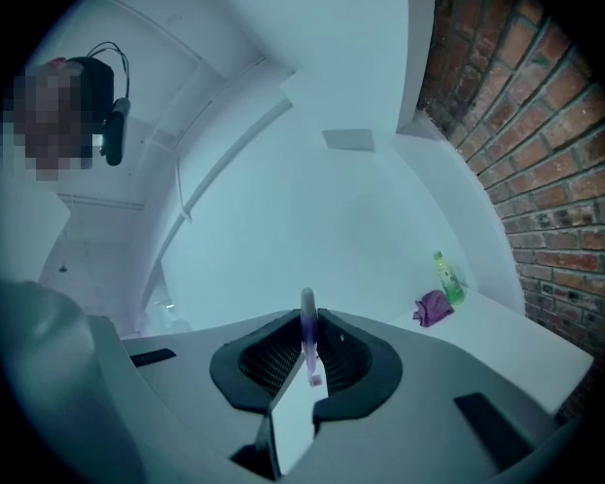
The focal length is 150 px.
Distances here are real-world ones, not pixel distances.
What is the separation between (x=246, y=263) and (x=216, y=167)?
2.344ft

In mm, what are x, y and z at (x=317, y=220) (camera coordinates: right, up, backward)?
(69, 97, -658)

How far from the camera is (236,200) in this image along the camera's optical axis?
0.849 meters

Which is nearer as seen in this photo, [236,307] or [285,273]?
[285,273]

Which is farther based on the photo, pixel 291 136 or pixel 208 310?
pixel 208 310

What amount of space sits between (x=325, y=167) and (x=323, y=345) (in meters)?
0.704

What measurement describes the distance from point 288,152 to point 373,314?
2.947ft

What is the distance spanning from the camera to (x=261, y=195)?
78.0cm

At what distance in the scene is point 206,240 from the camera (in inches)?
38.00

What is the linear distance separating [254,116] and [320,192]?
713mm

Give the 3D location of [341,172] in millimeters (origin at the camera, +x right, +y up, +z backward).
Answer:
(177, 314, -613)

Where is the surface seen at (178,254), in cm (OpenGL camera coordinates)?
(-117.3, -12.3, -115.6)

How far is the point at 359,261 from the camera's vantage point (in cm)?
58.4

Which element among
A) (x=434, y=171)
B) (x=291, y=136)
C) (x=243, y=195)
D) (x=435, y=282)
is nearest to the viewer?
(x=434, y=171)

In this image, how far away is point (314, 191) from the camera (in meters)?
0.663

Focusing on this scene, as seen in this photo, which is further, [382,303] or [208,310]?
[208,310]

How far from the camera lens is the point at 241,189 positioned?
83.7cm

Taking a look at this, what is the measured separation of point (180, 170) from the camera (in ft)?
3.649

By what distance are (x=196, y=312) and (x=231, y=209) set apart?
94.4cm

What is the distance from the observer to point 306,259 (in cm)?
67.4

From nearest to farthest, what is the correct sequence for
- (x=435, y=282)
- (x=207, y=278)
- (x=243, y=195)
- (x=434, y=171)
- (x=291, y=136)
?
(x=434, y=171)
(x=435, y=282)
(x=291, y=136)
(x=243, y=195)
(x=207, y=278)

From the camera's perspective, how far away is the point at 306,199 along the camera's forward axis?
2.225ft

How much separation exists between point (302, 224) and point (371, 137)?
47.4 cm
